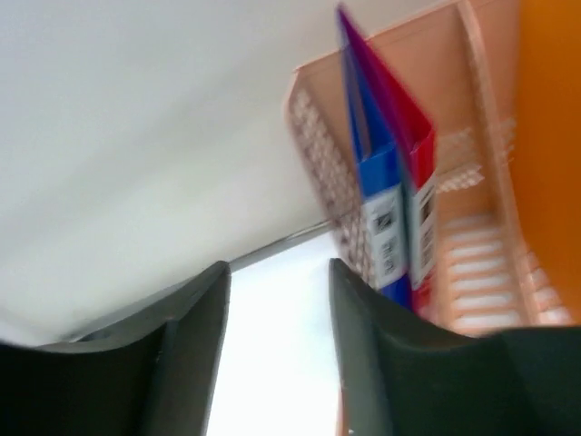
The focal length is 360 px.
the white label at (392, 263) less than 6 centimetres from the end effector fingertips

No.

